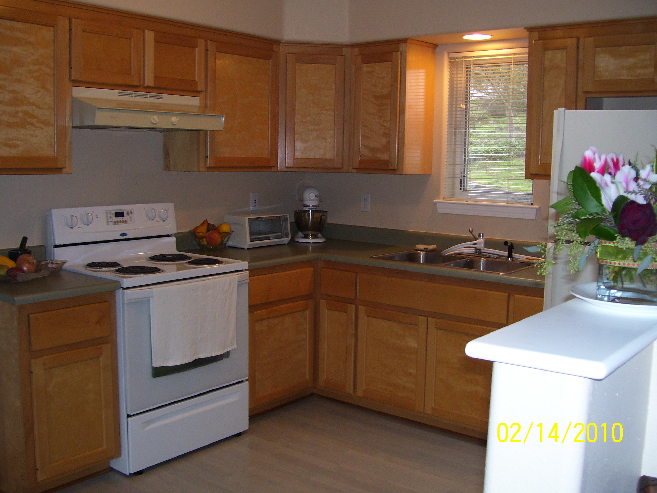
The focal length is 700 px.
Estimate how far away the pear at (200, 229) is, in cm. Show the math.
Edge pixels: (193, 233), (207, 221)
Actual size ≈ 10.5 cm
Apparent size = √((207 - 193)² + (233 - 221)²) = 18 px
Depth = focal length × actual size / apparent size = 700 × 10.5 / 18 = 408.3 cm
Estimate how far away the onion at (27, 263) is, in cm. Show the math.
Edge pixels: (16, 263), (37, 263)
Actual size ≈ 9.7 cm
Apparent size = 37 - 16 = 21 px
Depth = focal length × actual size / apparent size = 700 × 9.7 / 21 = 323.3 cm
